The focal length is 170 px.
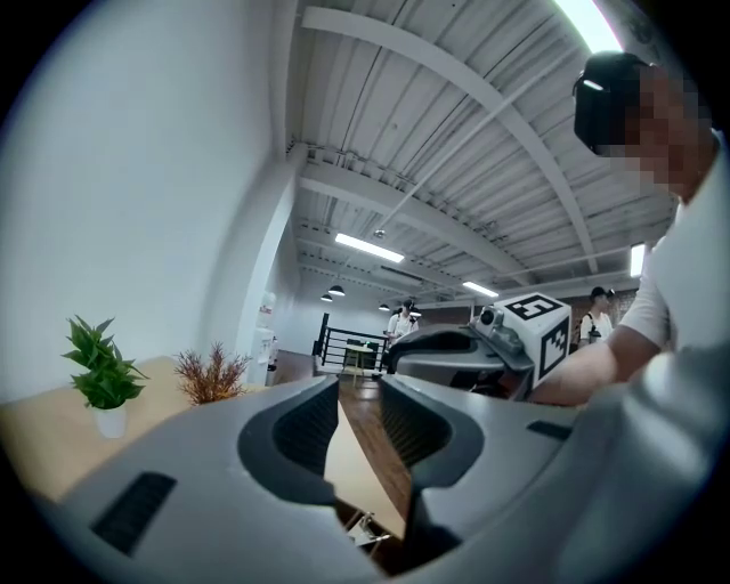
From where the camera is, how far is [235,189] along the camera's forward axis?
1.001 metres

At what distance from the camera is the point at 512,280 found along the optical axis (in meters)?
3.335

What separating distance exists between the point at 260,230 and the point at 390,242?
108.22 inches

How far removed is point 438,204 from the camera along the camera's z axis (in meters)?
2.170

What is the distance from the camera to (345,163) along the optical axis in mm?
1797

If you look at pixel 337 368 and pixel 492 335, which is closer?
pixel 492 335

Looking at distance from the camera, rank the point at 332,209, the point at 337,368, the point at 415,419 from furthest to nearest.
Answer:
the point at 337,368 → the point at 332,209 → the point at 415,419

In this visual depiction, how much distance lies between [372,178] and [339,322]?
3434 mm

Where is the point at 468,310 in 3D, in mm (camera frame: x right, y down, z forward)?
(3186, 584, 4682)

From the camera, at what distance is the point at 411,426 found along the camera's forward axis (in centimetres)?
6.6

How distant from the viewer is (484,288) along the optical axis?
3.330 meters

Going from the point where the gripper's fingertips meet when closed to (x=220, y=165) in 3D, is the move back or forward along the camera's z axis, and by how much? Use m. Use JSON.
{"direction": "forward", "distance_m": 0.611}

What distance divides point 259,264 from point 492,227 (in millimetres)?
3200

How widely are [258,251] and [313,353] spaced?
3.495 meters

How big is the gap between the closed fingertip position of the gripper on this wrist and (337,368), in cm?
363.2

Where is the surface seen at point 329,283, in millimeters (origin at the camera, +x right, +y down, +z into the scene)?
(-878, -213, 4560)

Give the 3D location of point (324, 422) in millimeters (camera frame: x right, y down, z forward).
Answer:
(-23, 81, 90)

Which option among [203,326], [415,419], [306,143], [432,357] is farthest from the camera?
[306,143]

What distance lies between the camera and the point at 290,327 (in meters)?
4.178

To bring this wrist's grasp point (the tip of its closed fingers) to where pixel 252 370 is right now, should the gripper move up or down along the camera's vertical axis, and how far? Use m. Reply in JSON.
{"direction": "down", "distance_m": 0.881}

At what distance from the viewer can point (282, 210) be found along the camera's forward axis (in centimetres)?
159.6

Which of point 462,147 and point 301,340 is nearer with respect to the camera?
point 462,147

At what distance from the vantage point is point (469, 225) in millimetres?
2403

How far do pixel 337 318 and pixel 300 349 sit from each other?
1240 mm

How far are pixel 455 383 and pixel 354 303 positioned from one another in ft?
14.735

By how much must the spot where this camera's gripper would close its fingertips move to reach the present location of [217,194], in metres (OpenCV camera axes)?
(-0.917, -0.665, 0.701)
